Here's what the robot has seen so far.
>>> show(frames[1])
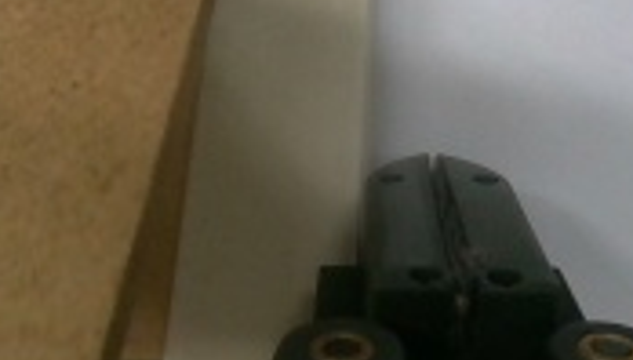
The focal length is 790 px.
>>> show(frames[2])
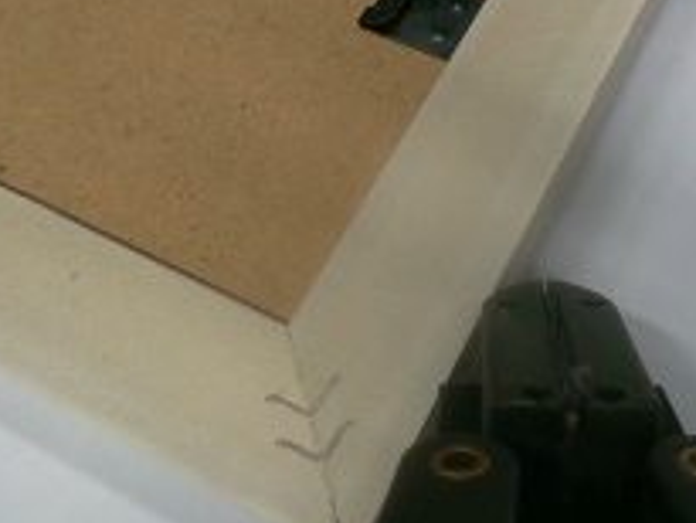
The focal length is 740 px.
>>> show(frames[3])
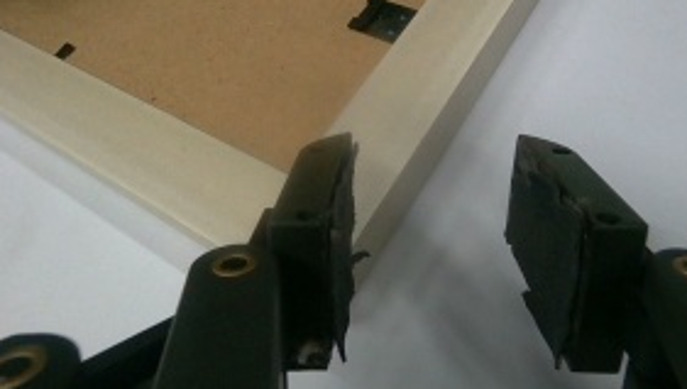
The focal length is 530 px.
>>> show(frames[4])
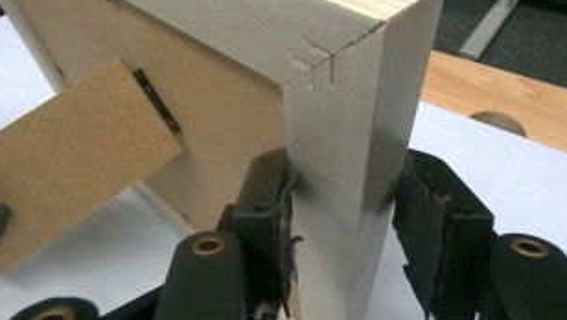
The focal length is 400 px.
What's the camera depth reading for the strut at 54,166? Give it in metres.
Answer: 0.195 m.
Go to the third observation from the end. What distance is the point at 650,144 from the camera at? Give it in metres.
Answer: 0.150 m.
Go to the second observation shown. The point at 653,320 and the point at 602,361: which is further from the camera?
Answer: The point at 653,320.
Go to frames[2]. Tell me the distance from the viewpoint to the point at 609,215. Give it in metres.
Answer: 0.144 m.
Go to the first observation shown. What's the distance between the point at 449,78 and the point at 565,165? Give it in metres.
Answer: 0.023 m.
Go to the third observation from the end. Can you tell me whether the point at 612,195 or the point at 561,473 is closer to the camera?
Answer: The point at 561,473.
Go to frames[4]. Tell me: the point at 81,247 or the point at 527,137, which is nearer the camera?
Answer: The point at 81,247.
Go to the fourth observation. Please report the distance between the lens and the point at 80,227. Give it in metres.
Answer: 0.283 m.
